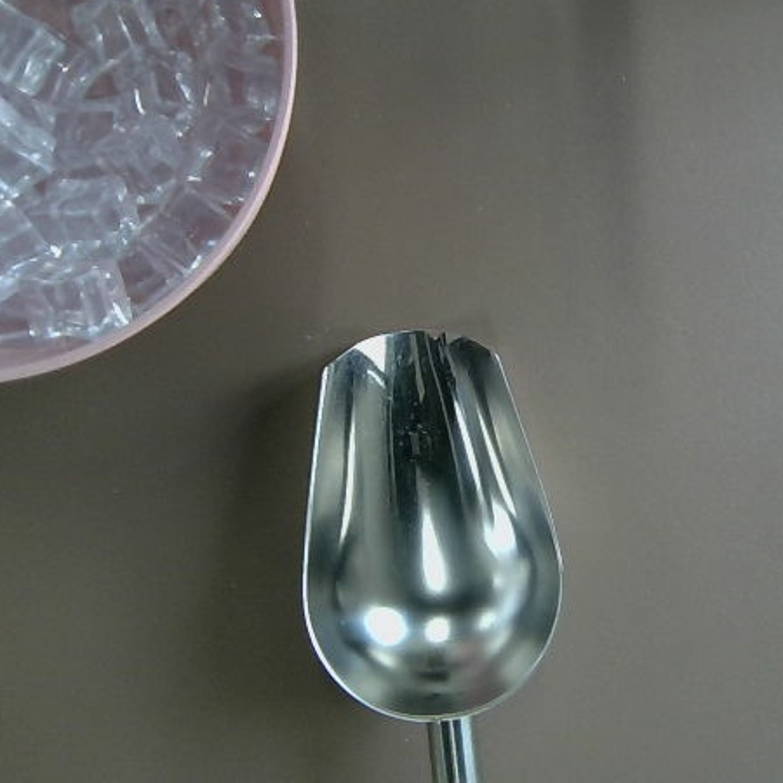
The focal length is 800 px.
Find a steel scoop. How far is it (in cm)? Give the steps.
Pixel: (430, 569)
Edges: (420, 719), (452, 341)
Apparent size = sqrt((452 - 420)**2 + (719 - 341)**2) = 379 px
True size ~ 14.6 cm
Depth = focal length * true size / apparent size = 800 * 14.6 / 379 = 30.8 cm
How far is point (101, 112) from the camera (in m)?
0.279
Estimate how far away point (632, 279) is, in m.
0.353
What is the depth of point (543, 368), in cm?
35.0
